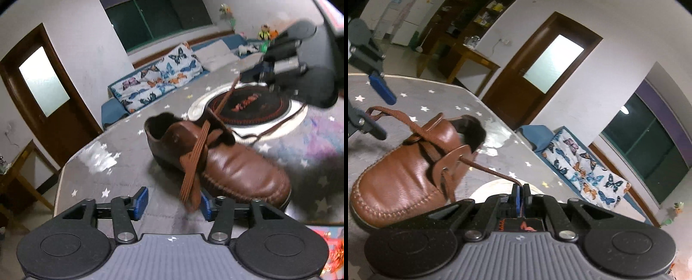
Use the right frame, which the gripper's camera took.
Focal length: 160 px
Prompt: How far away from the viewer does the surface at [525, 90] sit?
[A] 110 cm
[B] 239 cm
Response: B

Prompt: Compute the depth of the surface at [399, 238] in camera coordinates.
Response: 4 cm.

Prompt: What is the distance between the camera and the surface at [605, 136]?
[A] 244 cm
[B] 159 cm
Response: A

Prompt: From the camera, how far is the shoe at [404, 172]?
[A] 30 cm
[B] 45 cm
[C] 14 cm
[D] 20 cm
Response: C

